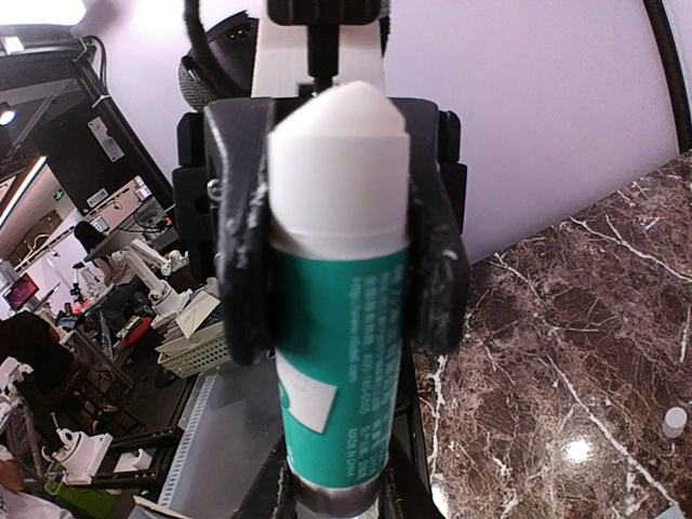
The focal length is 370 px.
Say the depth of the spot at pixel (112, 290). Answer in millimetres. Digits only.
2932

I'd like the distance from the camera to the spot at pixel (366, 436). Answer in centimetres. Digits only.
6.3

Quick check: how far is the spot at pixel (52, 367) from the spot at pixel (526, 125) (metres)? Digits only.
2.730

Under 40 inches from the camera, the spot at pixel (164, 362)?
Yep

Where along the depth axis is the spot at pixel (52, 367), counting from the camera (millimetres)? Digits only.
1880

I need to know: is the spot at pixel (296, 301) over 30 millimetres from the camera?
Yep

